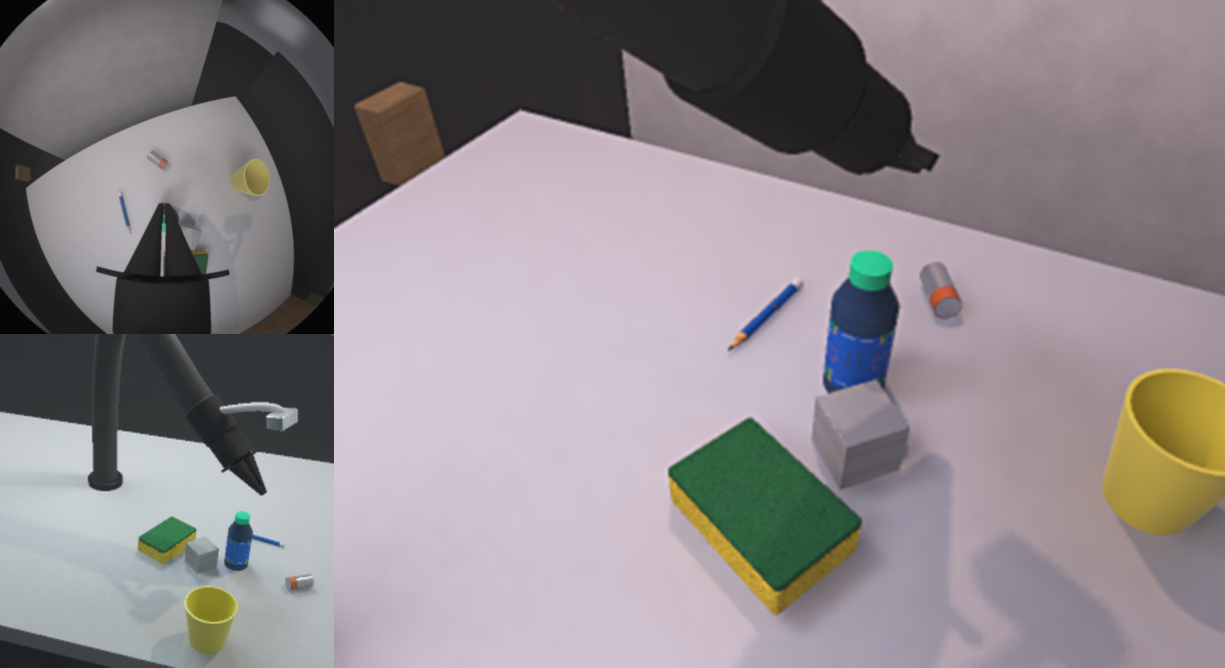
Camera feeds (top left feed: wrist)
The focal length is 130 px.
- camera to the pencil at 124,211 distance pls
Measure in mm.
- 296 mm.
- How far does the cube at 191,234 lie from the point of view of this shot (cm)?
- The camera is 25.3 cm from the cube at 191,234.
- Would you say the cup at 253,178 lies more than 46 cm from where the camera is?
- nope
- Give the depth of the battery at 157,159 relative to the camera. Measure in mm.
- About 310 mm from the camera.
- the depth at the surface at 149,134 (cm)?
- 35.1 cm.
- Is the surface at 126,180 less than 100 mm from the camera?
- nope
